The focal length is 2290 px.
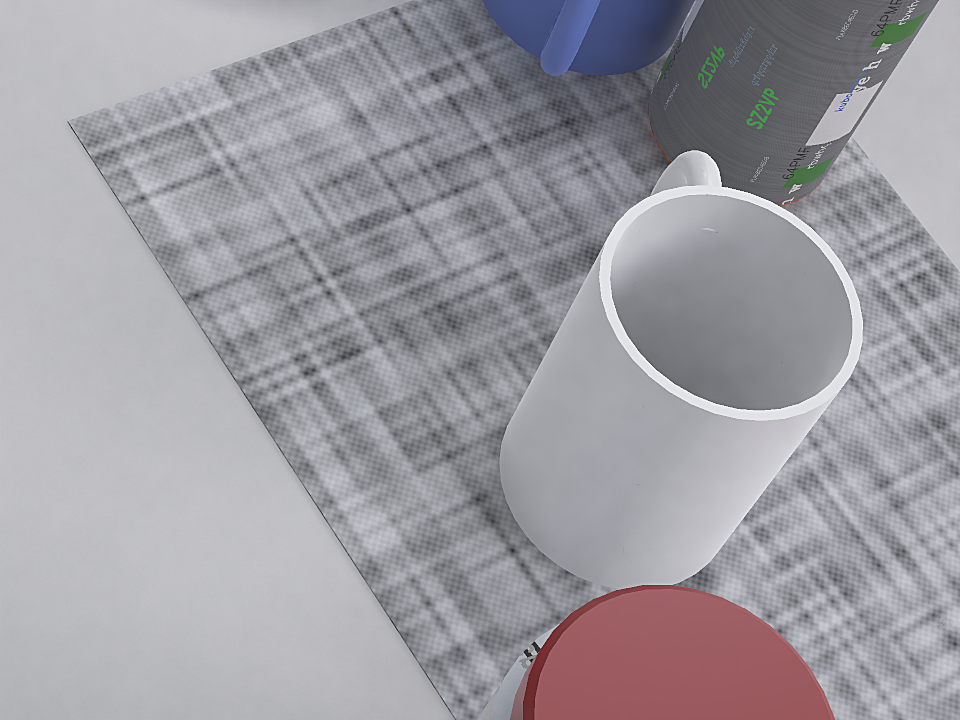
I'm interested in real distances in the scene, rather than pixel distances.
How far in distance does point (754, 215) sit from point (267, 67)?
0.622 feet

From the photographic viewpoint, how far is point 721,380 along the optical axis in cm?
69.1

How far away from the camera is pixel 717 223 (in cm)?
64.1

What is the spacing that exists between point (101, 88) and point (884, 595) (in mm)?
291

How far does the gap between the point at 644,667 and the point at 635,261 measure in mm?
184

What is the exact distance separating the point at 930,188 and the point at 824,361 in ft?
0.586

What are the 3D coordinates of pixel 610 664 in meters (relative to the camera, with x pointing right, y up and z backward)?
(0.028, -0.065, -0.490)

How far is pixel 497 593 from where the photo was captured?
66.4 cm

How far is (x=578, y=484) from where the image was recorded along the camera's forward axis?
2.105 feet

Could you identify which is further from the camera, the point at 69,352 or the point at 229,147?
the point at 229,147

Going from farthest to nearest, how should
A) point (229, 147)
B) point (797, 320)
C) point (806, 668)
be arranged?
point (229, 147) → point (797, 320) → point (806, 668)

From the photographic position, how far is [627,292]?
0.666 meters

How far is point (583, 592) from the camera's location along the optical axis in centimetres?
67.1

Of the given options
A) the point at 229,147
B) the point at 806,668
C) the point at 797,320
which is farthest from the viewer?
the point at 229,147

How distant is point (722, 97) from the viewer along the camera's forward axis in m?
0.726

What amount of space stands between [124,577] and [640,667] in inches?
7.77

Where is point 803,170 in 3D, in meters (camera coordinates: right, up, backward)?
(0.106, 0.062, -0.747)

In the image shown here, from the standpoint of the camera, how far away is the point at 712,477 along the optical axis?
24.34 inches

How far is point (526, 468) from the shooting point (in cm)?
66.3

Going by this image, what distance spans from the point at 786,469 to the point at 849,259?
0.090 meters

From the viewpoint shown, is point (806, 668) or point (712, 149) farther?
point (712, 149)

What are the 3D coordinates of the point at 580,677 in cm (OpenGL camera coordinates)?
(2.1, -6.8, -48.7)

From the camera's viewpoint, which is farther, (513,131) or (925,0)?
(513,131)
